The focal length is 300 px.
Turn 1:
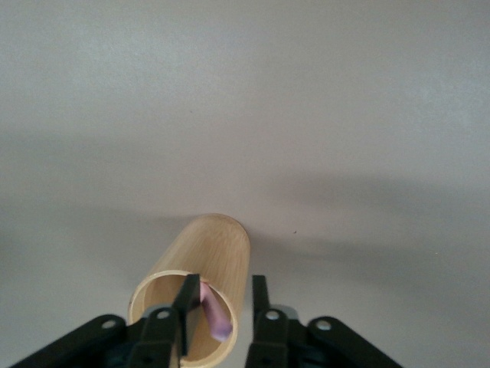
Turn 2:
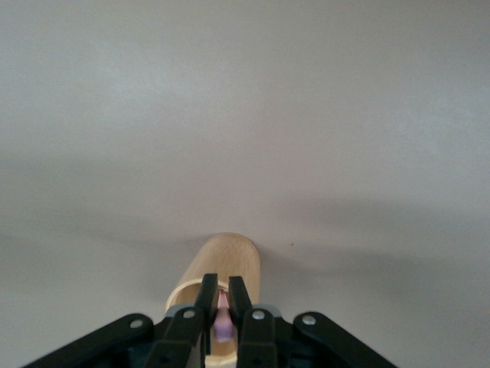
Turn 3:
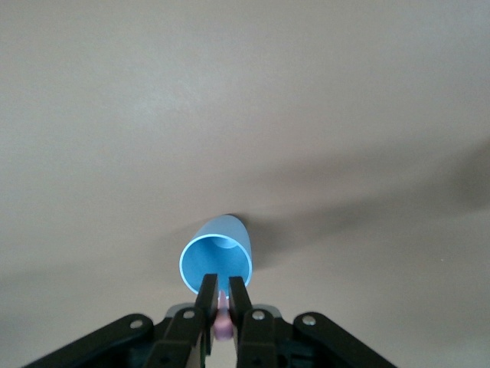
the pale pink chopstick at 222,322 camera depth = 13 cm
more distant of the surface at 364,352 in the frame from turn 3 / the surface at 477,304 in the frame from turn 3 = the surface at 477,304 in the frame from turn 3
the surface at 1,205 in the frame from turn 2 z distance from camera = 38 cm
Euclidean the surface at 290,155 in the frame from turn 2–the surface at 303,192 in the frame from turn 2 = 5 cm
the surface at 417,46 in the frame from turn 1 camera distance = 27 cm
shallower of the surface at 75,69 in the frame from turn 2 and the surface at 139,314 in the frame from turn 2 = the surface at 139,314 in the frame from turn 2
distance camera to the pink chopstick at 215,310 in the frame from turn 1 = 17 cm
